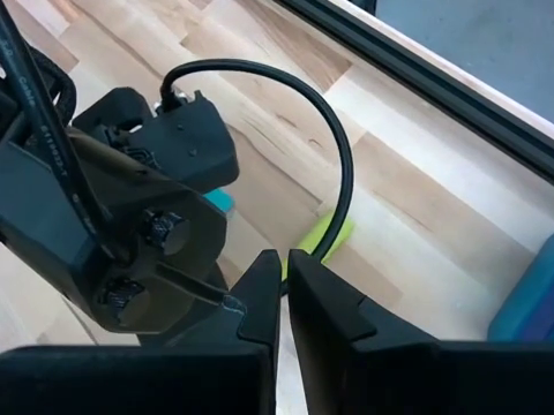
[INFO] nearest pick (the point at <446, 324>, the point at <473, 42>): the point at <446, 324>
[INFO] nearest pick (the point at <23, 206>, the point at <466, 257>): the point at <23, 206>
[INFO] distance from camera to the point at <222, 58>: 37cm
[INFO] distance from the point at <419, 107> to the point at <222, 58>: 19cm
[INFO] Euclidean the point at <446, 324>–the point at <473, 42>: 124cm
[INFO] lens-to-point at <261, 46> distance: 38cm
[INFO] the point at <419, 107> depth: 33cm
